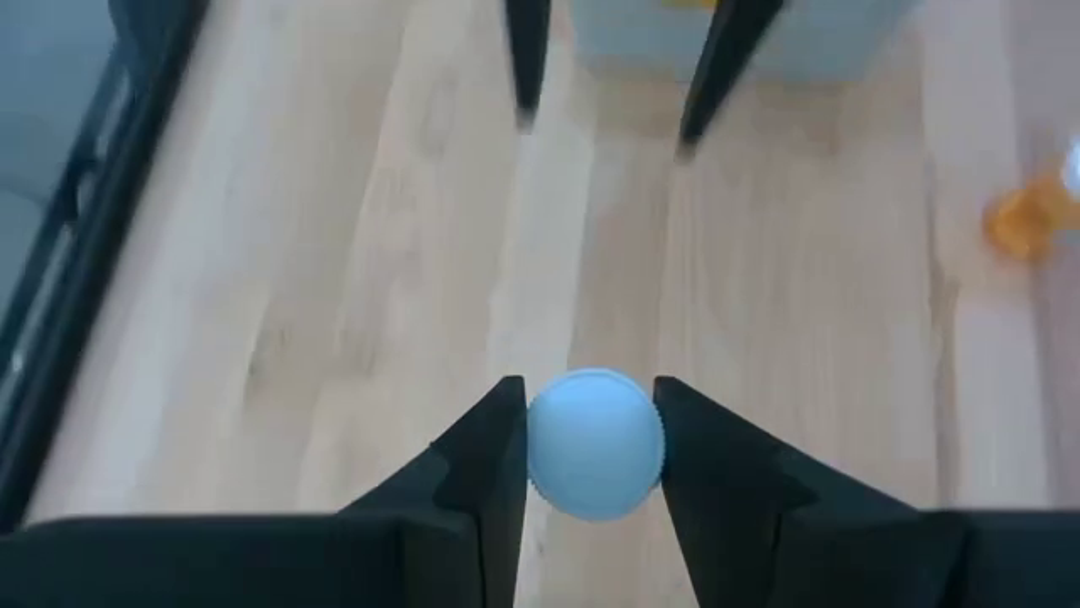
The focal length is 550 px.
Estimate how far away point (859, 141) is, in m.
0.313
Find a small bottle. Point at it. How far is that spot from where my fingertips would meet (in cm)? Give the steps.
Where the fingertips would meet: pixel (594, 404), depth ≈ 11.0 cm
Small bottle: pixel (594, 443), depth ≈ 9.6 cm
Forward = object depth − fingertip depth = 9.6 − 11.0 = -1.4 cm
Right of the fingertips ≈ -0.1 cm
Down from the fingertips ≈ 0.5 cm
Total distance = √(forward² + right² + down²) = √((-1.4)² + (-0.1)² + 0.5²) = 1.5 cm
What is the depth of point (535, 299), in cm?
31.1
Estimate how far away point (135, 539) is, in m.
0.035
